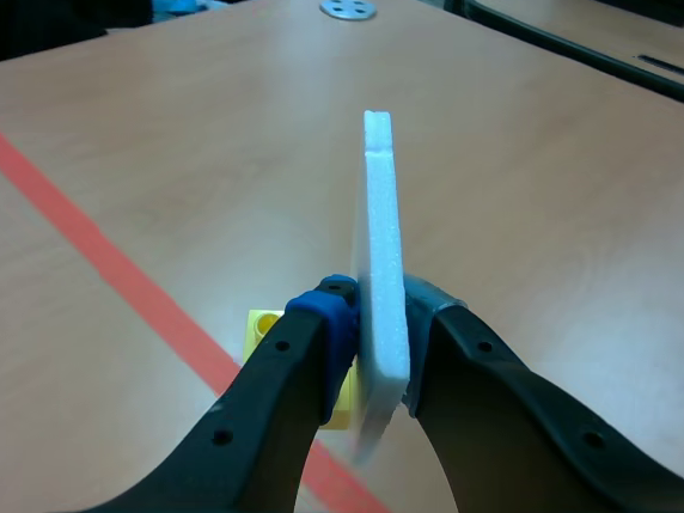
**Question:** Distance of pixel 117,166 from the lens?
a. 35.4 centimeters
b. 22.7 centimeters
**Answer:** a

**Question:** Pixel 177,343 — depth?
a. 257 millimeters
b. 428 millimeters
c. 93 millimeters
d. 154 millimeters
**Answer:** a

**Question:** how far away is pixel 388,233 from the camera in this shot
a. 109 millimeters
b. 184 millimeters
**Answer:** a

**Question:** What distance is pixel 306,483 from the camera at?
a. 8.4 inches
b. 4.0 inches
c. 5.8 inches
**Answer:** a

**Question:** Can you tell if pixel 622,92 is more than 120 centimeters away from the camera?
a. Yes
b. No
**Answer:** b

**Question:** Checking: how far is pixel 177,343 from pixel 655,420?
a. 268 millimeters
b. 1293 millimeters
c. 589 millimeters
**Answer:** a

